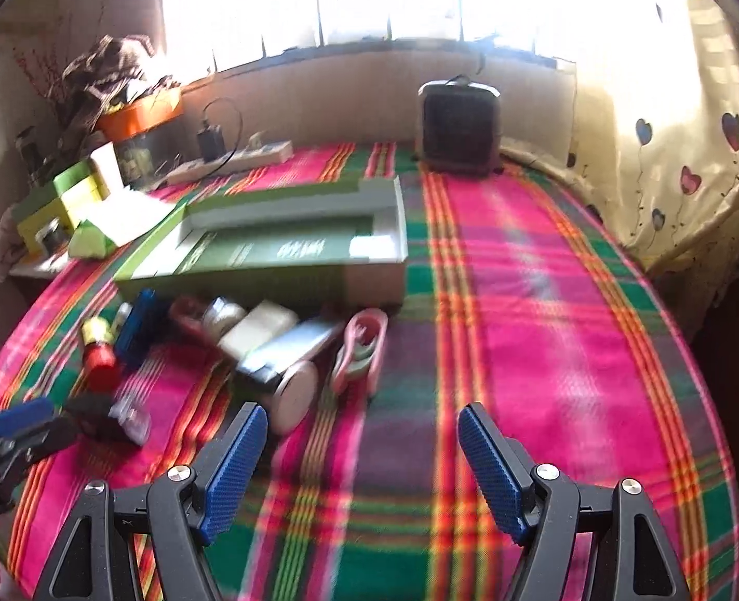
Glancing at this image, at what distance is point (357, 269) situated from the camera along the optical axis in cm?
20.1

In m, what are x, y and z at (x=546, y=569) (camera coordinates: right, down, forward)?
(0.034, 0.049, 0.037)

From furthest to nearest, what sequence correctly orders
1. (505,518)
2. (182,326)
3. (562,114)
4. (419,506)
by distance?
(562,114) → (182,326) → (419,506) → (505,518)

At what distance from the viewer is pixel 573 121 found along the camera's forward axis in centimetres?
43.6

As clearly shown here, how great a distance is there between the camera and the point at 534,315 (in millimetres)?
200

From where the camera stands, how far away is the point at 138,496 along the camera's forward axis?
0.182ft

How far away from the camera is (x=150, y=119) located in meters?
0.512

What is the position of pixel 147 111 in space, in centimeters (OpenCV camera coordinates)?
(-48.5, -43.7, 49.2)

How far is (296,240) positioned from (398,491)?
9.01 inches

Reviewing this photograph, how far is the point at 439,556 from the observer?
3.83 inches

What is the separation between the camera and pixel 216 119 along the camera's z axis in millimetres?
630

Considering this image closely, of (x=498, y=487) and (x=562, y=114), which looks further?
(x=562, y=114)

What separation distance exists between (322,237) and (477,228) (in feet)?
0.485

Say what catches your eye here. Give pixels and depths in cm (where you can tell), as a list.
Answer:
- pink clip (360, 348): 17.0 cm
- curtain (674, 148)
- silver-capped cylinder (292, 377): 13.6 cm
- small black heater (458, 127): 37.6 cm

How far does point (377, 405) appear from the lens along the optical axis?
0.157m

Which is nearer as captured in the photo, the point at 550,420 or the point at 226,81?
the point at 550,420

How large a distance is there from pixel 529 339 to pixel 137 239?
0.465 metres

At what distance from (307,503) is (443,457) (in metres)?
0.066
